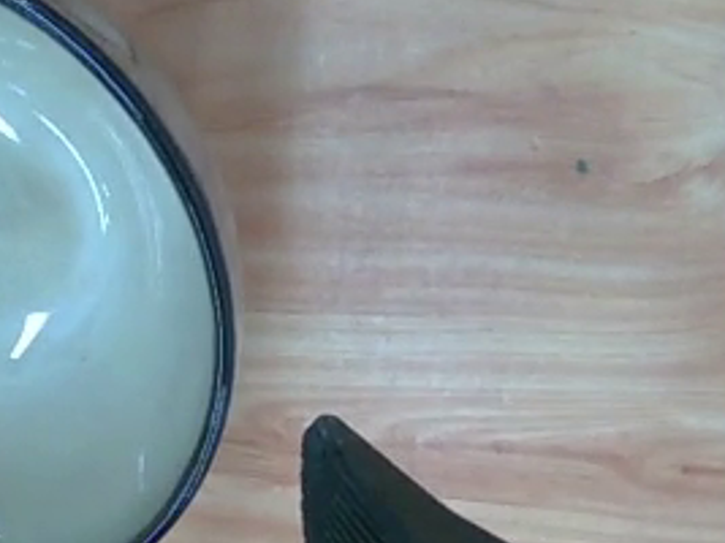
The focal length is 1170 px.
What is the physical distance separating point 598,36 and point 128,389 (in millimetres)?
158

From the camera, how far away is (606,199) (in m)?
0.320

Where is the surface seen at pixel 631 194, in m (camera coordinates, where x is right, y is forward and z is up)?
(0.067, 0.320, 0.020)

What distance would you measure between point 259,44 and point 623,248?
0.355 ft

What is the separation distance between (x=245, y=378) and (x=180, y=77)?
0.083 meters

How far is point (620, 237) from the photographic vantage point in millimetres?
322

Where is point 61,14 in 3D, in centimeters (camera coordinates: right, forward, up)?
(-4.6, 17.5, 4.0)

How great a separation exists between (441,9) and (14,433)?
152mm

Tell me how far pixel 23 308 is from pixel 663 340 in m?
0.171

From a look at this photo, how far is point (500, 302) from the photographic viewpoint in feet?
1.057

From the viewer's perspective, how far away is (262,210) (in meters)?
0.311

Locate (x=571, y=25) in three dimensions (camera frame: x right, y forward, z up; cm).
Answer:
(5.0, 31.0, 6.2)

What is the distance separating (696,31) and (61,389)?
7.21 inches

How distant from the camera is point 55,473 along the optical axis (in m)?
0.226

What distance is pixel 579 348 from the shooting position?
32.7cm

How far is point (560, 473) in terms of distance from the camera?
1.093ft

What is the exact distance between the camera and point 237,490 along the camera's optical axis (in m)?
0.325

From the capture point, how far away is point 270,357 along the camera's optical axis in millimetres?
319
